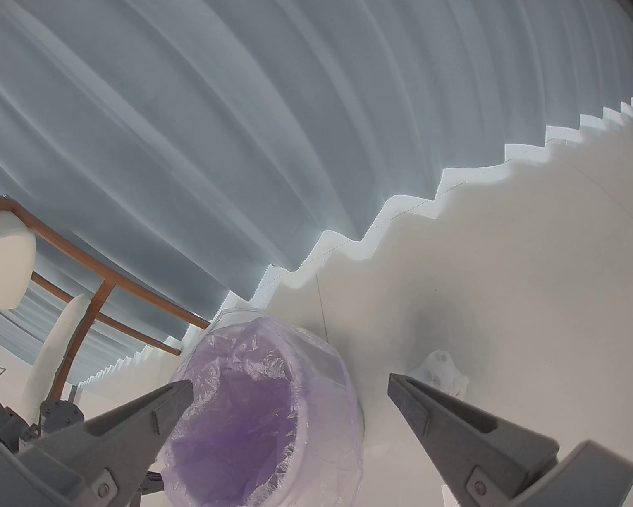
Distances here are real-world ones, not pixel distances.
the spot at pixel column 348, row 174 → the spot at pixel column 151, row 357 length: 114.5 cm
straight-line distance the spot at pixel column 482, row 190 to the spot at pixel column 180, row 448: 78.9 cm
camera range to the spot at pixel column 151, row 357: 77.9 cm
